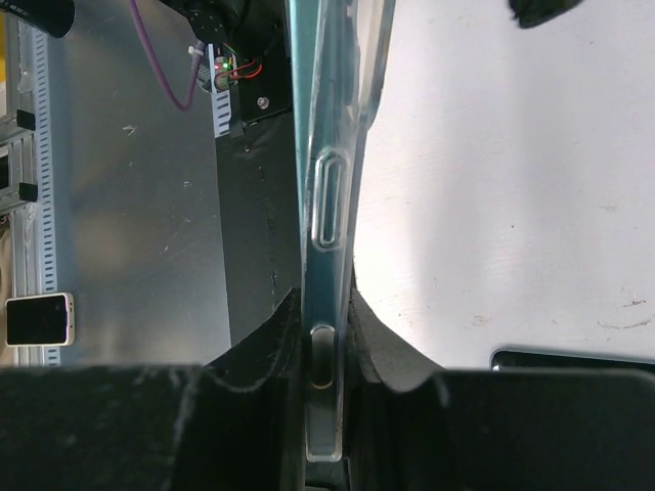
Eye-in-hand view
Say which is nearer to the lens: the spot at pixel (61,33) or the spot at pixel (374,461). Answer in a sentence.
Measured from the camera, the closer of the spot at pixel (61,33) and the spot at pixel (374,461) is the spot at pixel (374,461).
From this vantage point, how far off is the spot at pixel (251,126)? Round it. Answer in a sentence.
Looking through the camera, the spot at pixel (251,126) is about 47 centimetres away.
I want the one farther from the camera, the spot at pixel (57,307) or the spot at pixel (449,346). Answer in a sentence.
Of the spot at pixel (57,307) and the spot at pixel (449,346), the one farther from the camera is the spot at pixel (57,307).
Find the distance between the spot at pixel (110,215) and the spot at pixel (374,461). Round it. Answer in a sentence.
As the crow flies, the spot at pixel (110,215) to the spot at pixel (374,461) is 61 centimetres.
